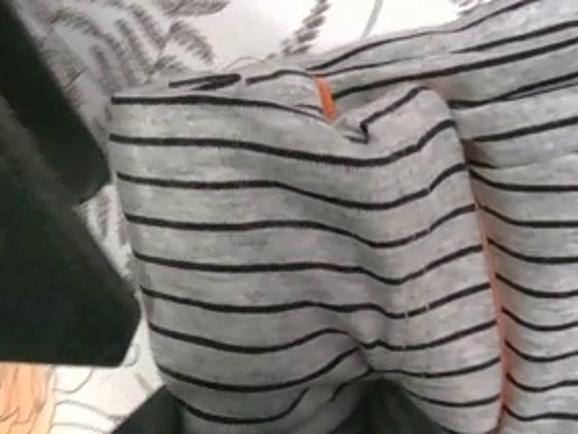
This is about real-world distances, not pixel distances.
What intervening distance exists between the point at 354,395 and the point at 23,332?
0.054 metres

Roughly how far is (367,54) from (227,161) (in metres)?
0.050

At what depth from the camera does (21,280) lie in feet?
0.369

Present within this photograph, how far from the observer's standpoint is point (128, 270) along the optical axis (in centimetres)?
17.5

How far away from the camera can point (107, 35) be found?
175mm

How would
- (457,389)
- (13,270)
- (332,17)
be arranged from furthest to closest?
(332,17)
(457,389)
(13,270)

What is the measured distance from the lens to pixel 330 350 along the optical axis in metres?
0.126

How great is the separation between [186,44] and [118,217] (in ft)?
0.129

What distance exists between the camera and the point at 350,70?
0.147 m

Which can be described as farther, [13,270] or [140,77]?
[140,77]

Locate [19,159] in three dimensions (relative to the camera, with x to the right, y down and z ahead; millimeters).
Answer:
(-34, -7, 104)

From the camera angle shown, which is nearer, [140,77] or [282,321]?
[282,321]

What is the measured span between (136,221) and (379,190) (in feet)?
0.117

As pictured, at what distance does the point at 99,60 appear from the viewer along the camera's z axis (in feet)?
0.578

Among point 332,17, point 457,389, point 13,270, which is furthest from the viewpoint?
point 332,17

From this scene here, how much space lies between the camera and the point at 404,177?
0.122 meters

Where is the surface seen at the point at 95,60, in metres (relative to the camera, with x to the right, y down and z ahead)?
(-0.041, -0.033, 0.176)

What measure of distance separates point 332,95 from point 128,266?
6.3 cm

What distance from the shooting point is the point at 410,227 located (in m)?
0.125

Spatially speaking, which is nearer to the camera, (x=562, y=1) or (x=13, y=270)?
(x=13, y=270)

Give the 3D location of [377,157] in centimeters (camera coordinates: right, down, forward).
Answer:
(1.3, -0.9, 12.0)

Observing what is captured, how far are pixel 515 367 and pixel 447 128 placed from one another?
0.141 feet

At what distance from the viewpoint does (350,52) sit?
0.154 meters
